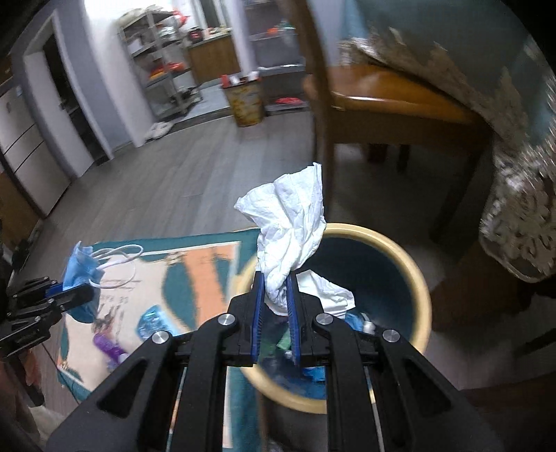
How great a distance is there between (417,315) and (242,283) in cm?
23.8

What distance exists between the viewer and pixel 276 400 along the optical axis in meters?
0.178

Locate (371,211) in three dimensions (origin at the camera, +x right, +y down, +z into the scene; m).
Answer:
(0.314, -0.054, 0.649)

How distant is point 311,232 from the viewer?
122mm

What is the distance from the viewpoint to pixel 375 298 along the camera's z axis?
1.139 feet

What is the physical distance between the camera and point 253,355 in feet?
0.210

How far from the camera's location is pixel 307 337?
0.071 m

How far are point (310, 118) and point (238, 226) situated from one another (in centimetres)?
86.1

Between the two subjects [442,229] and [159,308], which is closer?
[159,308]

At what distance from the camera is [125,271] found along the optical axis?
37.3cm

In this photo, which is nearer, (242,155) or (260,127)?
(242,155)

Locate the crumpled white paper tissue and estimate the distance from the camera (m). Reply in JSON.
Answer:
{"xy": [293, 226], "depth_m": 0.121}

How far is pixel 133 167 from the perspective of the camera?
1283mm

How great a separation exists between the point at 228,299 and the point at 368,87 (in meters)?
0.436

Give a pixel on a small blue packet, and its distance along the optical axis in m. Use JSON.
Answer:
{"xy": [151, 321], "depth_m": 0.290}

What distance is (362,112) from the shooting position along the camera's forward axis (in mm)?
284

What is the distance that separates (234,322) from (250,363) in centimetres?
1.7

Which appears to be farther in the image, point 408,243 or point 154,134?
point 154,134

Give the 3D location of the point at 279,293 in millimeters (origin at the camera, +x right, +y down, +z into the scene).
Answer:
(2, 38, 119)
